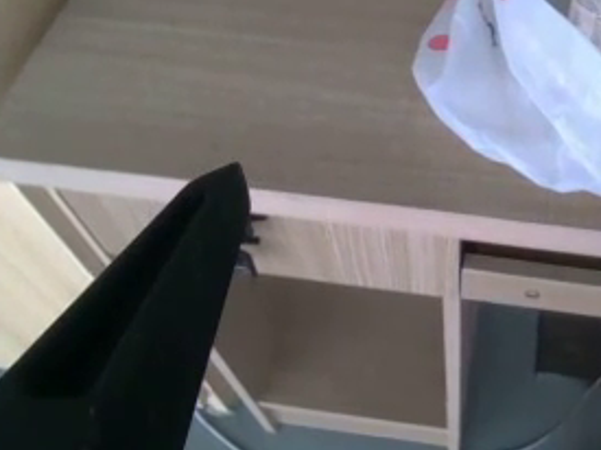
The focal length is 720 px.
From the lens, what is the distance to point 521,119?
390 mm

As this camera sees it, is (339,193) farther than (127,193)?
No

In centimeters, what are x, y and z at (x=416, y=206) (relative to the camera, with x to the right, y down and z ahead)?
(6.7, -1.0, 41.7)

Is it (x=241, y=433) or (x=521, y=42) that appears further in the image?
(x=241, y=433)

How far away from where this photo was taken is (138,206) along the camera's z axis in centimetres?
52.1

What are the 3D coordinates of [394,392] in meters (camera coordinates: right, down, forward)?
(0.121, 0.217, 0.938)

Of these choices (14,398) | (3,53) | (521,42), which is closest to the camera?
(14,398)

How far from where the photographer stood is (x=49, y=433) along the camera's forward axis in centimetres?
8.3

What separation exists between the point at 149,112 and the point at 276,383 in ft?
1.832

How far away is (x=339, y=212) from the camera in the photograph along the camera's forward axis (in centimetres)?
43.7

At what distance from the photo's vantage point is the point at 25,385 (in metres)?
0.088

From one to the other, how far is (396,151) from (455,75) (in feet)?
0.199

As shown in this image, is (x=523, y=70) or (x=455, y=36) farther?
(x=455, y=36)

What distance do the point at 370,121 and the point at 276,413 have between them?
62.6 centimetres

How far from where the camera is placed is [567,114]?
0.365 meters

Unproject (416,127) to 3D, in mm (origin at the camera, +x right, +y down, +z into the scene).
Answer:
(72, -60, 450)

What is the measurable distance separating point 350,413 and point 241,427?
0.202m

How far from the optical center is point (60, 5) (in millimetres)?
585

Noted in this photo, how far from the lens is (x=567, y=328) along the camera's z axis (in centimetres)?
105.6

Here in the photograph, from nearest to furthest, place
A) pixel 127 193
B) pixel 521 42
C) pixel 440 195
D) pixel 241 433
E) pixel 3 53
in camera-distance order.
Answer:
1. pixel 521 42
2. pixel 440 195
3. pixel 127 193
4. pixel 3 53
5. pixel 241 433

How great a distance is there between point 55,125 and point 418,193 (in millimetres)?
235

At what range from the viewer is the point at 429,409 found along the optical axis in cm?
92.0

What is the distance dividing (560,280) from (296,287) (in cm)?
58.7
